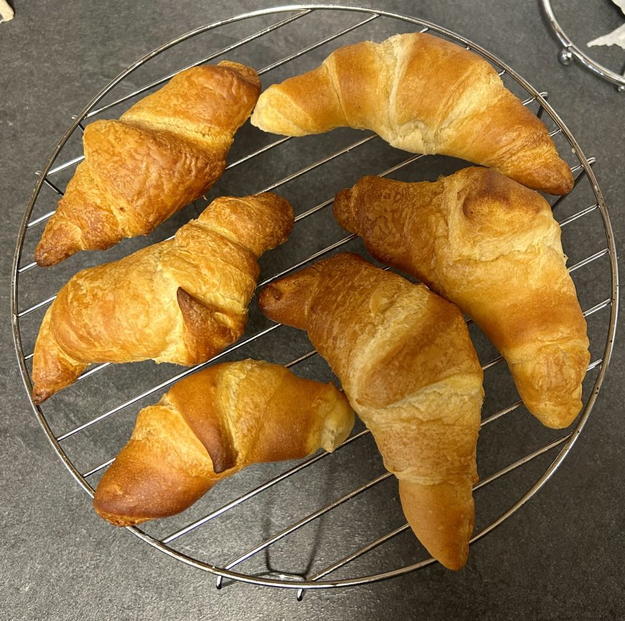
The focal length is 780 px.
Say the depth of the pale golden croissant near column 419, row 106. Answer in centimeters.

Roughly 38.3 cm

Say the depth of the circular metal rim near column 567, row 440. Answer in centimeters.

Roughly 41.2 cm

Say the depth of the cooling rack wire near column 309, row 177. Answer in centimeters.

Roughly 45.7 cm

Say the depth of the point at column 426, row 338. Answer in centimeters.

Roughly 35.2 cm

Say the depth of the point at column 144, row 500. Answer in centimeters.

Roughly 36.9 cm

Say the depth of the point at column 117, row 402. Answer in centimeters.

Roughly 45.1 cm

